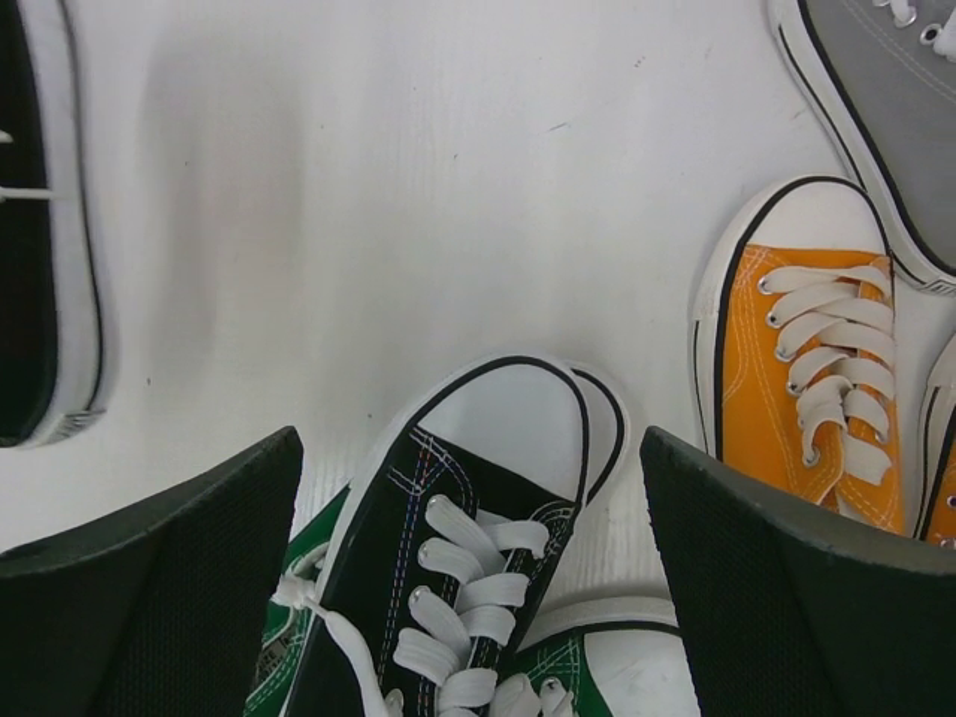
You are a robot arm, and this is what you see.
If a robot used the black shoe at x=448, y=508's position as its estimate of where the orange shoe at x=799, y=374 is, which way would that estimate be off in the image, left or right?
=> left
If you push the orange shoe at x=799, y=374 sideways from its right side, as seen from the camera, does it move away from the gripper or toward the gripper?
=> toward the gripper
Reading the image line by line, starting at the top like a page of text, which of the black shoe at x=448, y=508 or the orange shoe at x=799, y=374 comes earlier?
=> the orange shoe
